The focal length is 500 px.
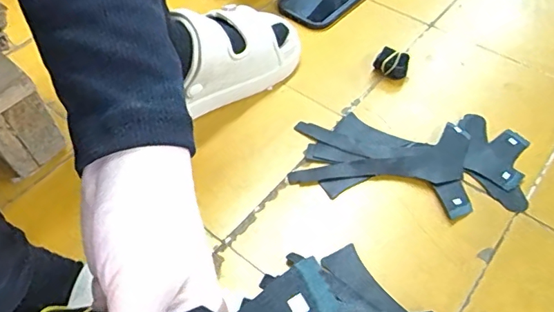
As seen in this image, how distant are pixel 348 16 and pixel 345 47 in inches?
2.23

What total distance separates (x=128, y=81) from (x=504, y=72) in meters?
0.50

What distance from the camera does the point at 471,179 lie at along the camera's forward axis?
0.50 metres

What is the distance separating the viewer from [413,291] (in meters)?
0.43

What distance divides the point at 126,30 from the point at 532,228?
411 mm

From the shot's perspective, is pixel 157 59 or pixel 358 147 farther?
pixel 358 147

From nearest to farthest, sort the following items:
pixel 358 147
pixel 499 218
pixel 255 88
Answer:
pixel 499 218
pixel 358 147
pixel 255 88

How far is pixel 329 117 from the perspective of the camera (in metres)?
0.56

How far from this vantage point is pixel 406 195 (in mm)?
492

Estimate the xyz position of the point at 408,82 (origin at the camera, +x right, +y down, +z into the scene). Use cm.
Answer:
(15.7, -8.8, 59.2)

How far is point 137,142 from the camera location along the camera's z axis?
21.1 centimetres

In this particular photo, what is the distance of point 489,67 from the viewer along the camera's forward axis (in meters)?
0.59

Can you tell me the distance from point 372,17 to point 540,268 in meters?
0.38

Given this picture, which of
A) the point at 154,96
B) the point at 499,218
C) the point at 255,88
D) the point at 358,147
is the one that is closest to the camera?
the point at 154,96

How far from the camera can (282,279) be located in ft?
0.65

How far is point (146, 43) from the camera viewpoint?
227 millimetres

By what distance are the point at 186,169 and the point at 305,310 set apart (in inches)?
3.26

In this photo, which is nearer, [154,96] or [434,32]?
[154,96]

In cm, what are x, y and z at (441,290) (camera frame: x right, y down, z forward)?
(14.2, 11.6, 42.9)

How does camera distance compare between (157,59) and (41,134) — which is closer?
(157,59)

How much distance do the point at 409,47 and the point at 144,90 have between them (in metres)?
0.49

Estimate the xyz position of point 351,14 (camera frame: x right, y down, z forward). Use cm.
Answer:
(10.0, -18.9, 66.3)

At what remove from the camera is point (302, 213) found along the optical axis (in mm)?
485
